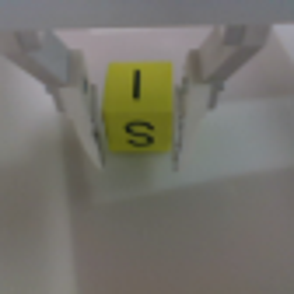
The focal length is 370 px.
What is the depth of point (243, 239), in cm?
17.2
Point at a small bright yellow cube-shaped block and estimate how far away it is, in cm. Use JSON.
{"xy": [138, 117], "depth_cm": 17.2}
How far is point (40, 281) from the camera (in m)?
0.157
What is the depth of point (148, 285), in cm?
15.8
